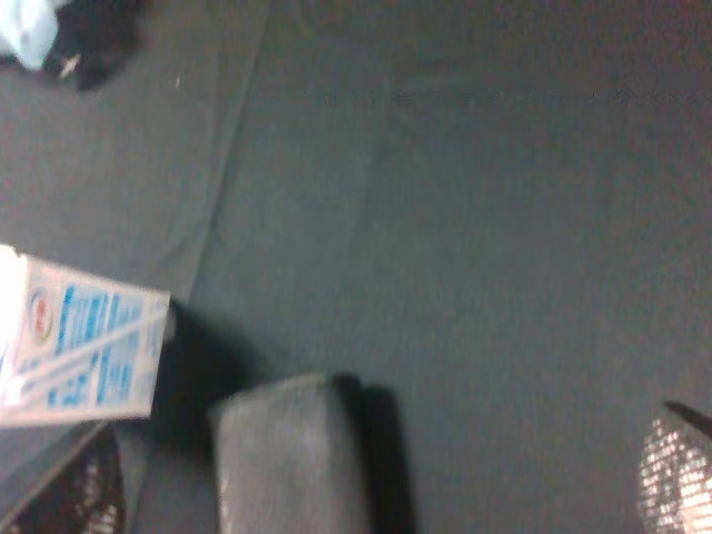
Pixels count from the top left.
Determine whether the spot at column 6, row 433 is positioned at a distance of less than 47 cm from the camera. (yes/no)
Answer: Yes.
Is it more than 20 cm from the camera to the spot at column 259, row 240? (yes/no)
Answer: Yes.
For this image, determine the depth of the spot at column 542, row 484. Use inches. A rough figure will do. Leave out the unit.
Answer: 12
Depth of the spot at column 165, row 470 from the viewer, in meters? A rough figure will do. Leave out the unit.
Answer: 0.35
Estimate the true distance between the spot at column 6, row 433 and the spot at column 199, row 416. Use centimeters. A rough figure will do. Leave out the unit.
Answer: 11
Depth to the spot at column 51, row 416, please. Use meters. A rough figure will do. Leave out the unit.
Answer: 0.28
